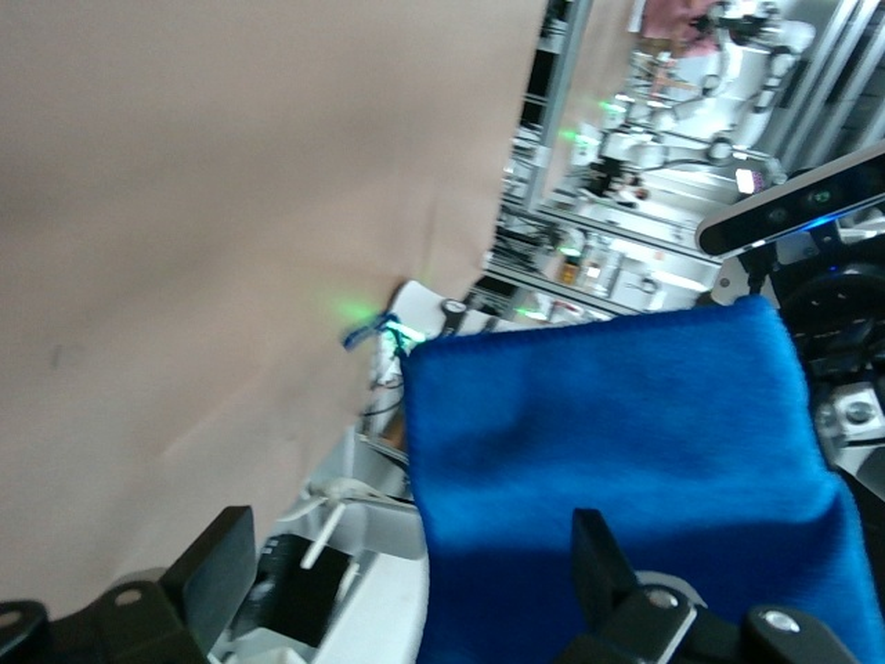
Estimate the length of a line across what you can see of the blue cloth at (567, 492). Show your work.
True size ≈ 13.3 cm
Edge pixels: (417, 500), (840, 480)
Size in the image = √((840 - 417)² + (500 - 480)²) = 423 px
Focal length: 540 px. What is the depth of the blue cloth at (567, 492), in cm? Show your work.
Distance from the camera = focal length × true size / size in the image = 540 × 13.3 / 423 = 17.0 cm
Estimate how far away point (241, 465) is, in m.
0.745
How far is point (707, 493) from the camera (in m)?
0.167
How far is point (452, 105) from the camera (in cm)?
103.0
